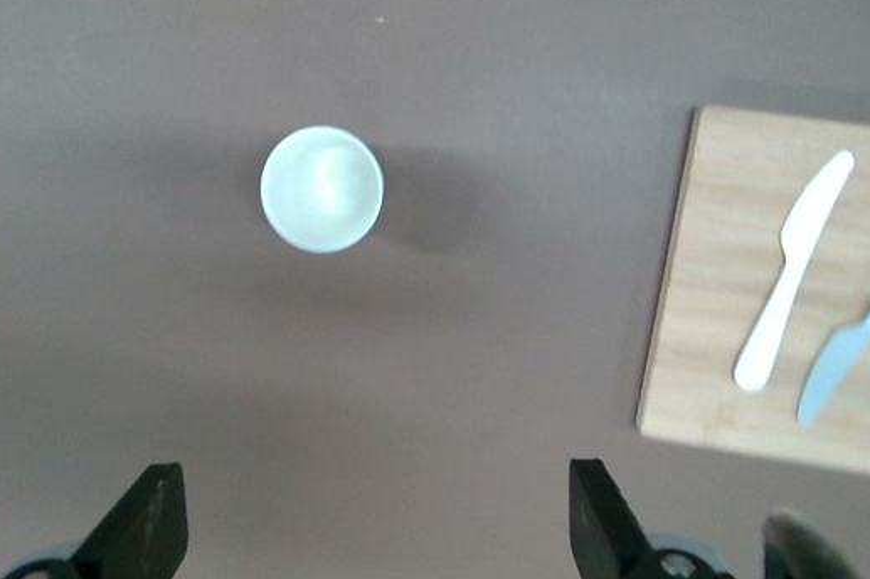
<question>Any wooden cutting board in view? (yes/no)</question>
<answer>Yes</answer>
